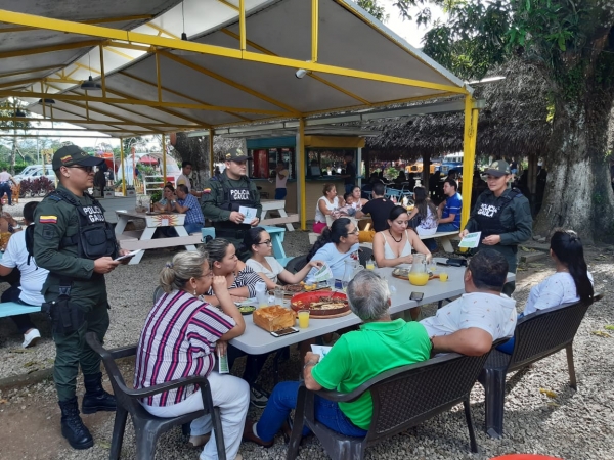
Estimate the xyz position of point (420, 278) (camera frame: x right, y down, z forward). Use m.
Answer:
(0.84, 0.36, 3.30)

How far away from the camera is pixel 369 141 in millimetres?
15180

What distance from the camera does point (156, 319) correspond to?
2.18 meters

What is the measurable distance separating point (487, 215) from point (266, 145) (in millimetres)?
10386

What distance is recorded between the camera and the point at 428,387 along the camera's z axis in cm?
212

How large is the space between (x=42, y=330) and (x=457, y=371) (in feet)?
13.2

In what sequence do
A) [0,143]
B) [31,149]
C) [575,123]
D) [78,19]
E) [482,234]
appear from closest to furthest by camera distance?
[482,234]
[78,19]
[575,123]
[0,143]
[31,149]

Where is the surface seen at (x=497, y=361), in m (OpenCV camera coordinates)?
(1.22, 0.84, 2.86)

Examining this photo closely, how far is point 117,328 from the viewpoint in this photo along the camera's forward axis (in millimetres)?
4520

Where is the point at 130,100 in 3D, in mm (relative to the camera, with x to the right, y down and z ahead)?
(-2941, -2157, 7445)

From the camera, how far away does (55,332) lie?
260 centimetres

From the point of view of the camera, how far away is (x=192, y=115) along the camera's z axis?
37.4 ft

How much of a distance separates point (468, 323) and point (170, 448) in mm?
1824

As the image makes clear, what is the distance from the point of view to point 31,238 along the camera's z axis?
266cm

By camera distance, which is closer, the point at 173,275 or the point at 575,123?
the point at 173,275

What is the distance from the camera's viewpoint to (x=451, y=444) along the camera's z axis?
263cm

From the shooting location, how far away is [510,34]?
5.71 metres

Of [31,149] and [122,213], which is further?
[31,149]

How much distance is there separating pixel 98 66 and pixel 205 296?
306 inches

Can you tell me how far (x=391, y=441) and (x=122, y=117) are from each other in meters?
11.8

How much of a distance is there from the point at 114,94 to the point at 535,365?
35.1 ft

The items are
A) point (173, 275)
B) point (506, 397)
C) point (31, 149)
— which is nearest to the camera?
point (173, 275)

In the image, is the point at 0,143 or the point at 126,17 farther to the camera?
the point at 0,143
